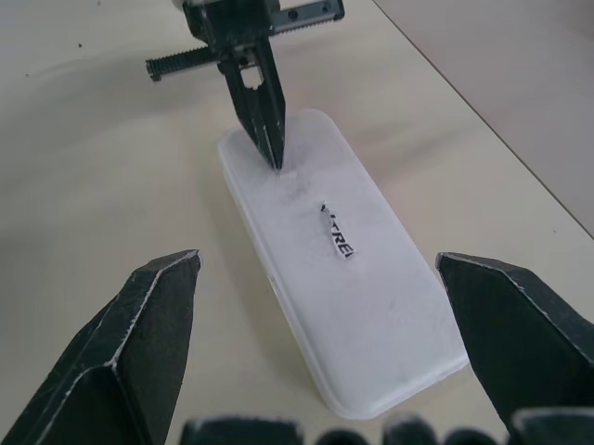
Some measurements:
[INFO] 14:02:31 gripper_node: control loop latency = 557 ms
> What depth would a depth sensor at the camera report for the case at 342,269?
0.205 metres.
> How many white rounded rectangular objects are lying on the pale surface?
There is one.
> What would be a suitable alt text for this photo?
A wrist-camera view of a white rounded rectangular object on a pale surface, with dark gripper parts around it.
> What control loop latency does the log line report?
557 ms
> What's the distance to the surface at 195,224 from the camera position?
0.244 metres.
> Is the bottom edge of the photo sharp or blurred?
The bottom edge is blurred, with the dark parts there out of focus.
